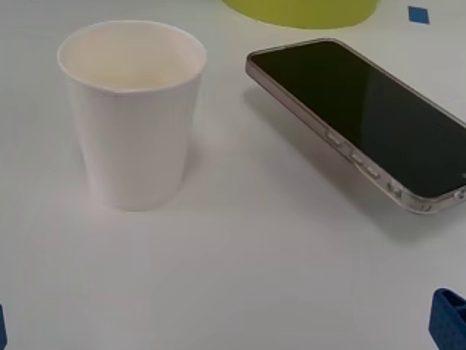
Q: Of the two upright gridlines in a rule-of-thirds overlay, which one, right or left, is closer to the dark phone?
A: Right
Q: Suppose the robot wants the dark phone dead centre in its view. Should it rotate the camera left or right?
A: Right
